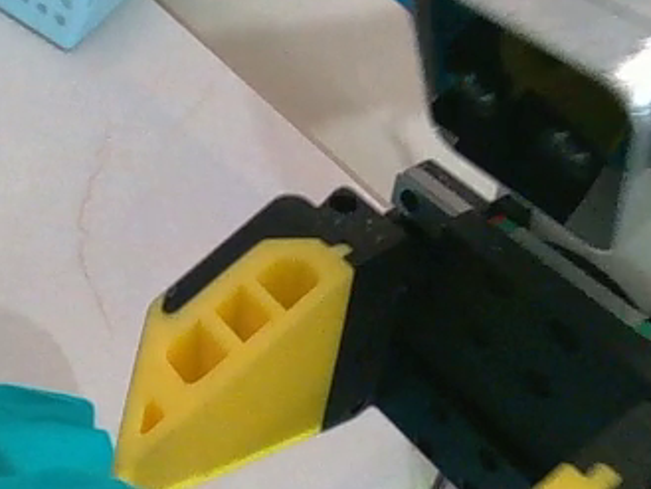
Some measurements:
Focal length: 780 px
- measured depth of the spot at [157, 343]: 15.0 cm
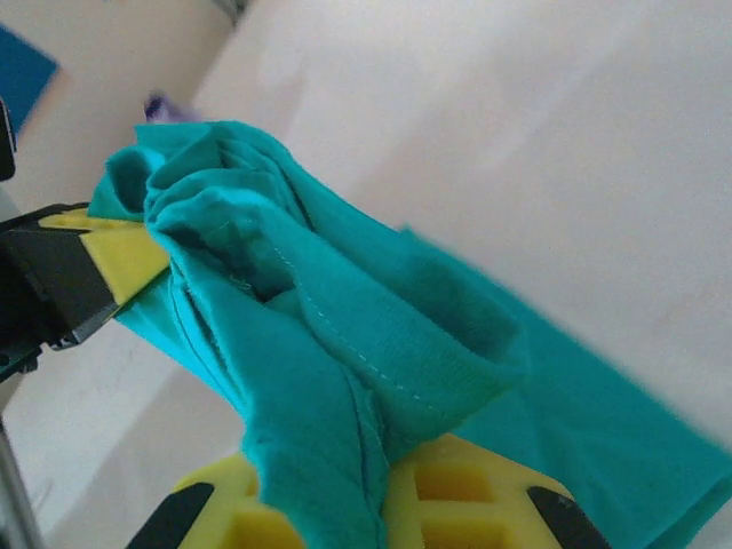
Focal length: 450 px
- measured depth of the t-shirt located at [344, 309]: 7.1 cm
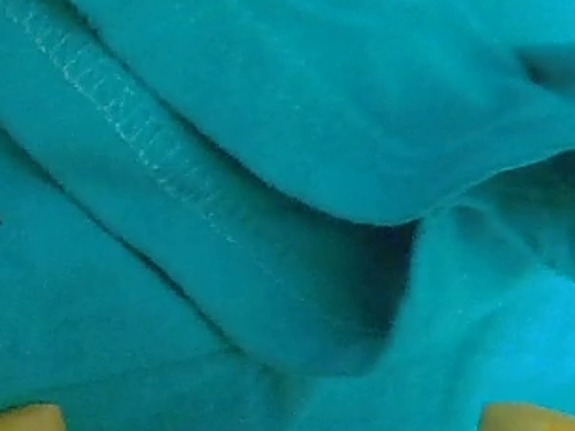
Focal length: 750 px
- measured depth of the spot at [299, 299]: 12.2 cm
